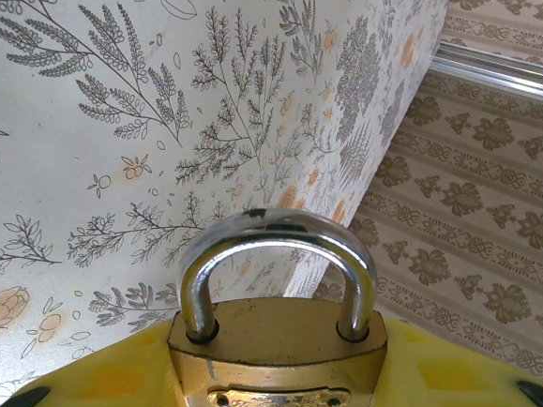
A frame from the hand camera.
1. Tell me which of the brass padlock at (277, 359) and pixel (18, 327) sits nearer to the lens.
Between pixel (18, 327) and the brass padlock at (277, 359), the nearer to the camera turns out to be the brass padlock at (277, 359).
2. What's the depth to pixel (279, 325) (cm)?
The estimated depth of pixel (279, 325) from the camera is 8.4 cm.
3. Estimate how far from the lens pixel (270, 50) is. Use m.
Pixel (270, 50) has a depth from the camera of 0.208 m.
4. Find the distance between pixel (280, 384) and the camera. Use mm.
Pixel (280, 384) lies at roughly 77 mm from the camera.
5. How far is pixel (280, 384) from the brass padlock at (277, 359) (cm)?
The distance of pixel (280, 384) from the brass padlock at (277, 359) is about 0.6 cm.
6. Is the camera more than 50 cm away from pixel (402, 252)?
yes
